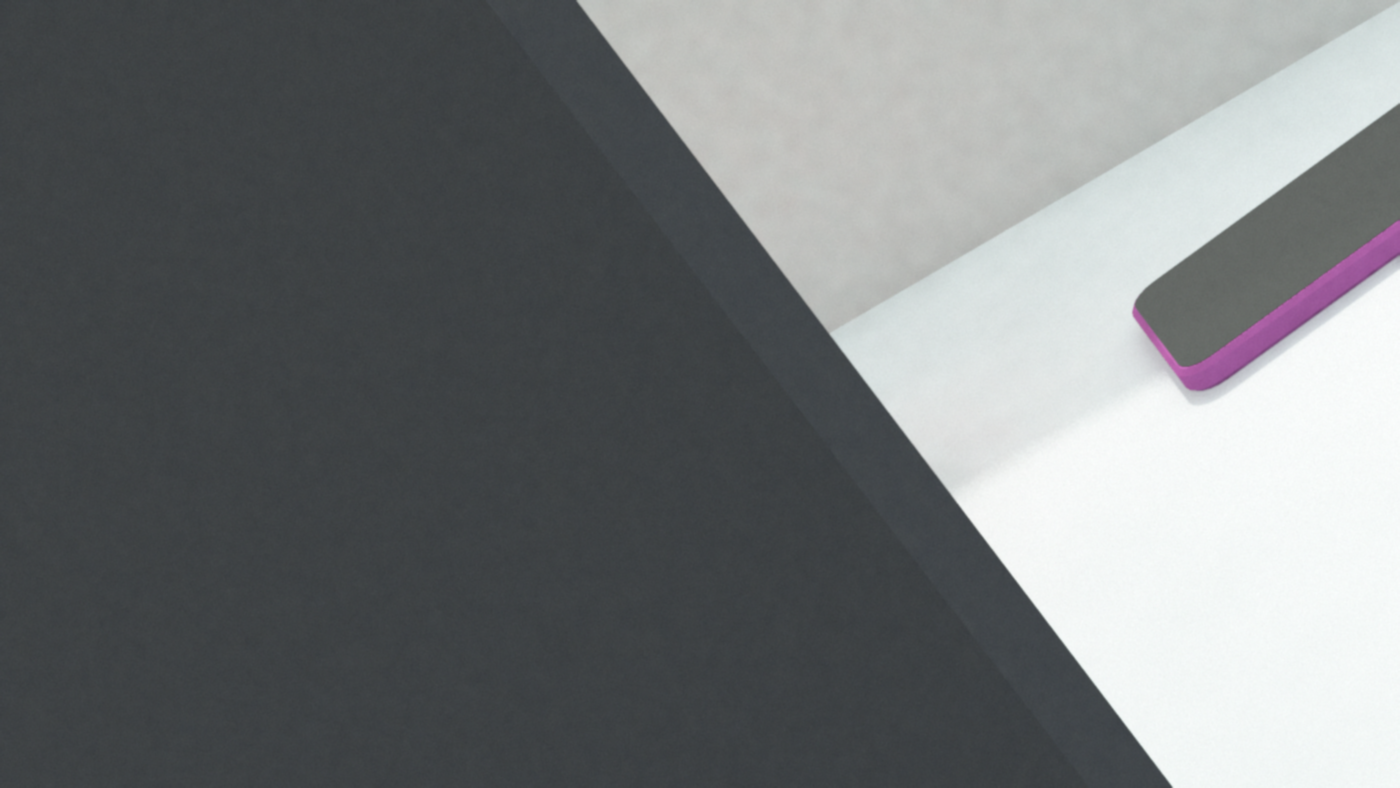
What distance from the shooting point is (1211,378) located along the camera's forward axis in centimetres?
119.4

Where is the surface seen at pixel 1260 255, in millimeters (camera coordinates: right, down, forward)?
(153, -38, 1227)

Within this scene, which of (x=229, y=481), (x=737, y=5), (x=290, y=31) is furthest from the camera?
(x=737, y=5)

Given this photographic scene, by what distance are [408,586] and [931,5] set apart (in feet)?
2.29

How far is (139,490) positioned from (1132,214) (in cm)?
68.5

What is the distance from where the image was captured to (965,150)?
54.29 inches

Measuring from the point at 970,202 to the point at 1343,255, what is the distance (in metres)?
0.21

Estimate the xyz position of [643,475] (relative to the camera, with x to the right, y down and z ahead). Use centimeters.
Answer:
(-0.8, 1.2, 66.2)

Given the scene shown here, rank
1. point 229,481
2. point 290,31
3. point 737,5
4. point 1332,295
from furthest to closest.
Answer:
point 737,5 → point 1332,295 → point 229,481 → point 290,31

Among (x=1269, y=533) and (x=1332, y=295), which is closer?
(x=1269, y=533)

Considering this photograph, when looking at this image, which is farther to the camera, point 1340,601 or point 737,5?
point 737,5

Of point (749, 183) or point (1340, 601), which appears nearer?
point (1340, 601)

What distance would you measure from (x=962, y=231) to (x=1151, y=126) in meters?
0.07

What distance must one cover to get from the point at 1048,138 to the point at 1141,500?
231mm

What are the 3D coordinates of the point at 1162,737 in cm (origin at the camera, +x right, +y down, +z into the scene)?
(10.8, 8.0, 105.5)

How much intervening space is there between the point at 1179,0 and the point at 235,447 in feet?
2.34

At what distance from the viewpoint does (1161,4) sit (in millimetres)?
1349

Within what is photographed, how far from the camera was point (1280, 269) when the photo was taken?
121.1 centimetres

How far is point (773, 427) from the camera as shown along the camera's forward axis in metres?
0.65

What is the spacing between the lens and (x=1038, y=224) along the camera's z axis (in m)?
1.38

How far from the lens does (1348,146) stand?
49.23 inches

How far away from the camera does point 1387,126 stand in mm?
1244

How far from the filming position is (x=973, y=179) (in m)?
1.38
